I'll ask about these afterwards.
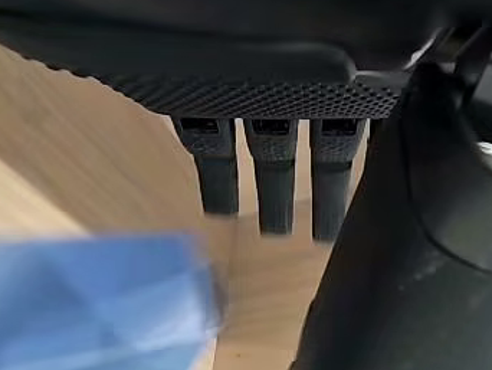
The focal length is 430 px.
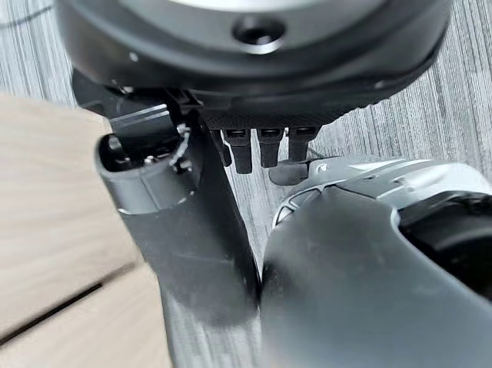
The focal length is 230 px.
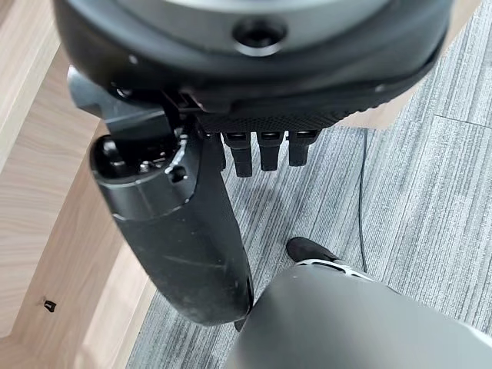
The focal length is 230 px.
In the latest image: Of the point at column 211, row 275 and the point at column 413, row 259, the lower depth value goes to the point at column 211, row 275.
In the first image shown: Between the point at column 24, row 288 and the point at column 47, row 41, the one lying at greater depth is the point at column 24, row 288.
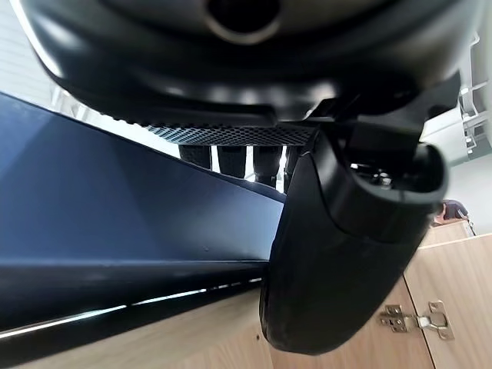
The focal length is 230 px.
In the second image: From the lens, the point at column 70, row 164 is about 50.2 centimeters away.
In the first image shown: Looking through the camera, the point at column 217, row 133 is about 13.5 centimeters away.
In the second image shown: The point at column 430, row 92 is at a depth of 50.3 centimeters.
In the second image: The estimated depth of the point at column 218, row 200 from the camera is 6.6 centimeters.
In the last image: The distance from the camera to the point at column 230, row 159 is 12.4 centimeters.
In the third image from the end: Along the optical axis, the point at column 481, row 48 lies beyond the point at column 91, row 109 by 42.3 centimeters.
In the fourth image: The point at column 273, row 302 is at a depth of 8.1 centimeters.
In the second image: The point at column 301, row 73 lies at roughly 4.5 centimeters from the camera.
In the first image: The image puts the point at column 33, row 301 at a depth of 11.1 centimeters.
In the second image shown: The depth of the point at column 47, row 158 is 45.7 centimeters.
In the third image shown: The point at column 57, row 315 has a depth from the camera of 52.1 centimeters.
